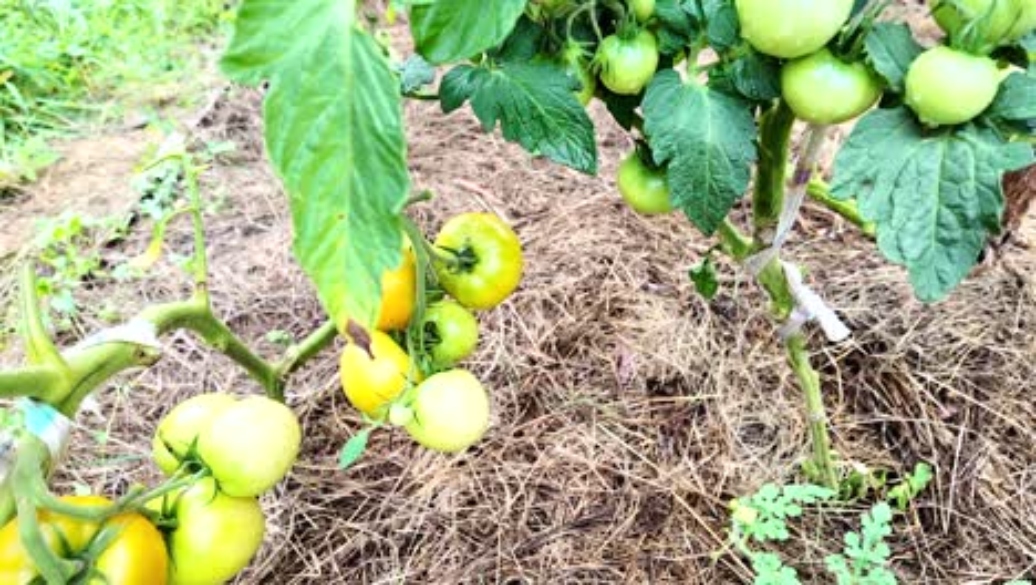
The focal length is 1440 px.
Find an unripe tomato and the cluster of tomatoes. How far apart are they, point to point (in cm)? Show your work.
Unripe tomato: at (251, 446), depth ≈ 90.7 cm
Cluster of tomatoes: at (437, 337), depth ≈ 99.6 cm
Difference in the image plane ≈ 13.0 cm
Depth difference = 99.6 - 90.7 = 8.9 cm
Straight-line distance = √(difference in the image plane² + depth difference²) = √(13.0² + 8.9²) = 15.8 cm
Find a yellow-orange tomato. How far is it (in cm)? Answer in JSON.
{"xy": [375, 373], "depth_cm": 96.4}
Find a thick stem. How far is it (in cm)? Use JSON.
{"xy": [813, 411], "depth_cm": 115.7}
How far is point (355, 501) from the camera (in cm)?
125.3
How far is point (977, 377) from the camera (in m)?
1.280
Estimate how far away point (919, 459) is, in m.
1.241
